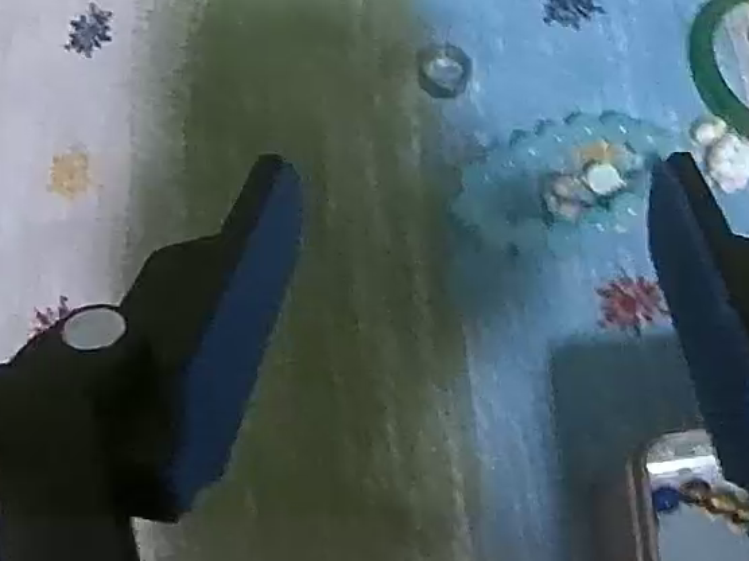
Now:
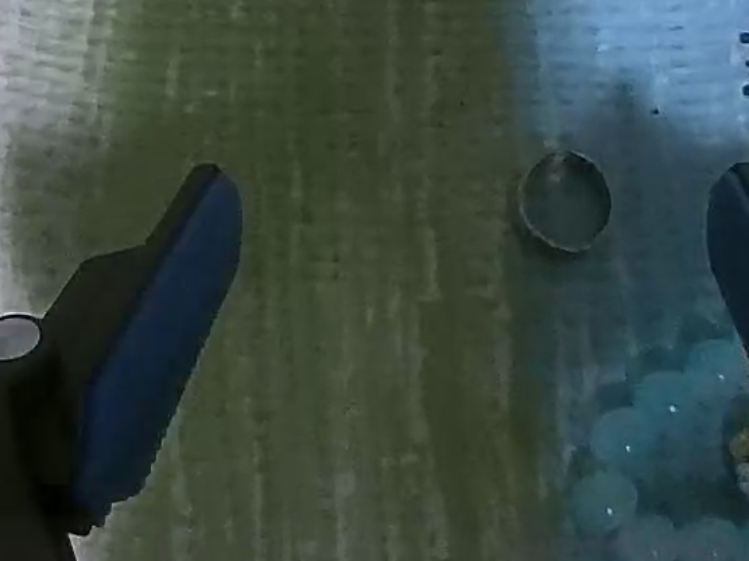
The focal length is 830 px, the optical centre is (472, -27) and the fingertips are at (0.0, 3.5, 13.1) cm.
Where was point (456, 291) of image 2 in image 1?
[390, 114]
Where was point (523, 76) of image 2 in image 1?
[425, 15]
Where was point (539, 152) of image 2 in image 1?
[433, 47]
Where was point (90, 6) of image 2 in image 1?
out of view
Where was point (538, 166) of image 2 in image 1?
[432, 52]
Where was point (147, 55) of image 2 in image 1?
[226, 12]
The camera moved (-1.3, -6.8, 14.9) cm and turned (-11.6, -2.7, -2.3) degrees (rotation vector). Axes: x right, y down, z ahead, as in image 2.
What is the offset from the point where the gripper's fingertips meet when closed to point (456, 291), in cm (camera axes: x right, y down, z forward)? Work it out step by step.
Same point in image 1: (390, 114)
Lens distortion: significant, but it mostly cancels in the depth
Without the rotation = (390, 114) rotated by (11.6, 2.7, 2.3) degrees = (428, -58)
Parallax in y = -58 - 291 = -349 px
Pixels from centre = -58 - (-27) = -31 px
Depth = (focal length * move down - pixels from centre * move ahead) / parallax = (830 * (-6.8) - (-31) * 14.9) / (-349) = (-5644 - (-461.9)) / (-349) = -5182.1 / (-349) = 14.8 cm
Right of the camera ≈ -0.3 cm
Down from the camera ≈ 6.0 cm
Offset = (right, down, depth) - fingertips = (-0.3, 6.0, 14.8) - (0.0, 3.5, 13.1) = (-0.3, 2.5, 1.7) cm
Would the fingertips close on that exact spot? no
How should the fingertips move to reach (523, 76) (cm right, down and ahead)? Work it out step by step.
Same point in image 1: (425, 15)
Lens distortion: small
Without the rotation = (425, 15) rotated by (11.6, 2.7, 2.3) degrees = (466, -155)
Parallax in y = -155 - 76 = -231 px
Pixels from centre = -155 - (-27) = -128 px
Depth = (focal length * move down - pixels from centre * move ahead) / parallax = (830 * (-6.8) - (-128) * 14.9) / (-231) = (-5644 - (-1907.2)) / (-231) = -3736.8 / (-231) = 16.2 cm
Right of the camera = (x - centre x) * depth / focal length = (523 - 472) * 16.2 / 830 = 1.0 cm
Down from the camera = (y - centre y) * depth / focal length = (76 - (-27)) * 16.2 / 830 = 2.0 cm
Offset = (right, down, depth) - fingertips = (1.0, 2.0, 16.2) - (0.0, 3.5, 13.1) = (1.0, -1.5, 3.1) cm
Would the fingertips close on that exact spot? no
